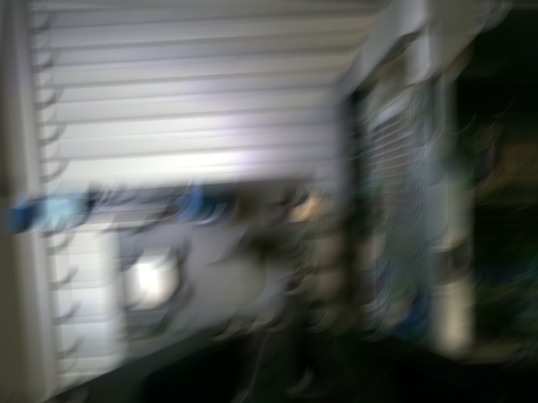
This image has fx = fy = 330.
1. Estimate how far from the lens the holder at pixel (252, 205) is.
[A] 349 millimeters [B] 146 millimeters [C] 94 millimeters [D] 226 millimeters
[A]
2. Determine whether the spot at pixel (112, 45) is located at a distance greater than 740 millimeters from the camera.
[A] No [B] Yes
[A]
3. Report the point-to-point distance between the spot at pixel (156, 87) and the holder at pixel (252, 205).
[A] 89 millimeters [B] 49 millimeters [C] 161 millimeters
[C]
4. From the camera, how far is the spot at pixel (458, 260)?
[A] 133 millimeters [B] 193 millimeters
[B]
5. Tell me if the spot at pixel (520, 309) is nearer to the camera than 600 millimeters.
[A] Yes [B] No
[A]
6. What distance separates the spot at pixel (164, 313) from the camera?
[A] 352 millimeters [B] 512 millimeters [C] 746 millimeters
[A]
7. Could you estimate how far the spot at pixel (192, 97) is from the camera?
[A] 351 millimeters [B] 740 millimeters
[A]
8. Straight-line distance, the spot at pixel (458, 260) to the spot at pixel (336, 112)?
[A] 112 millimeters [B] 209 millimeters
[B]
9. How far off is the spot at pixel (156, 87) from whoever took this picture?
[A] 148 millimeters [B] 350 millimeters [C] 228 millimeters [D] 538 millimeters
[B]
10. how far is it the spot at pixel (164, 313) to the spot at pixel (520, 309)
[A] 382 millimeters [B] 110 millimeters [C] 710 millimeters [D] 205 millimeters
[A]
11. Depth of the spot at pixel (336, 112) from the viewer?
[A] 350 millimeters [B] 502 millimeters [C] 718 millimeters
[A]
